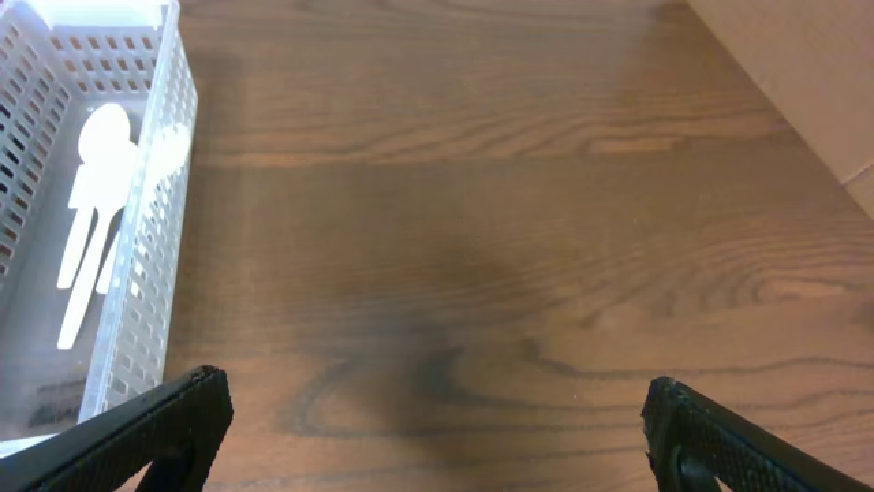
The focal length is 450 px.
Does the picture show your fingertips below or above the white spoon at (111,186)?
below
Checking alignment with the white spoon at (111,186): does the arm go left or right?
left
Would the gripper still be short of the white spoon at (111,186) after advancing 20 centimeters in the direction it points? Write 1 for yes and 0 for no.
1
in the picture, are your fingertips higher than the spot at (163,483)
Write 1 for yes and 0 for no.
1
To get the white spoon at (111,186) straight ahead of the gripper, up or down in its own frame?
down
